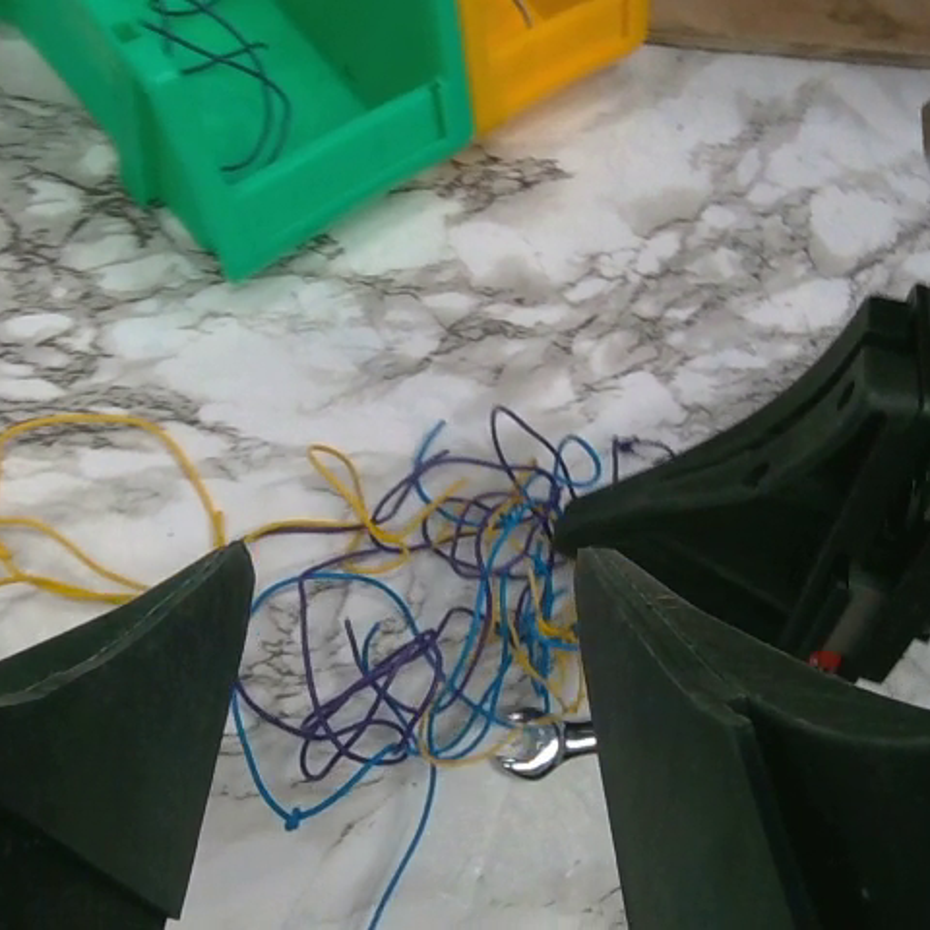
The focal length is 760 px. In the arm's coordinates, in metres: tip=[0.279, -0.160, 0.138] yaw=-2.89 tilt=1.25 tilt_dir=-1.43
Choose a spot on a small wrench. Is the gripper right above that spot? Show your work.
Small wrench: at (547, 744)
Going straight down, the gripper lands at: (320, 647)
Gap right in the image ~ 0.083 m
Gap up in the image ~ -0.031 m
Image right, in the arm's axes = (cos(yaw), sin(yaw)) = (cos(-2.89), sin(-2.89)) = (-0.969, -0.249)
Image up, in the arm's axes = (-sin(yaw), cos(yaw)) = (0.249, -0.969)
Move = gap right * image right + gap up * image up = 0.083 * (-0.969, -0.249) + (-0.031) * (0.249, -0.969) = (-0.088, 0.009) m
New position = tip + move = (0.279, -0.160) + (-0.088, 0.009) = (0.191, -0.151) m
Distance to move = sqrt((-0.088)**2 + 0.009**2) = 0.088 m
Lined up (within 0.02 m)? 0.088 >= 0.02, so no
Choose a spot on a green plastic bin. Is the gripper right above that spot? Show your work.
Green plastic bin: at (258, 117)
Going straight down, the gripper lands at: (320, 647)
Gap right in the image ~ -0.040 m
Gap up in the image ~ 0.207 m
Image right, in the arm's axes = (cos(yaw), sin(yaw)) = (cos(-2.89), sin(-2.89)) = (-0.969, -0.249)
Image up, in the arm's axes = (-sin(yaw), cos(yaw)) = (0.249, -0.969)
Move = gap right * image right + gap up * image up = -0.040 * (-0.969, -0.249) + 0.207 * (0.249, -0.969) = (0.090, -0.191) m
New position = tip + move = (0.279, -0.160) + (0.090, -0.191) = (0.369, -0.351) m
Distance to move = sqrt(0.090**2 + (-0.191)**2) = 0.211 m
Lined up (within 0.02 m)? 0.211 >= 0.02, so no
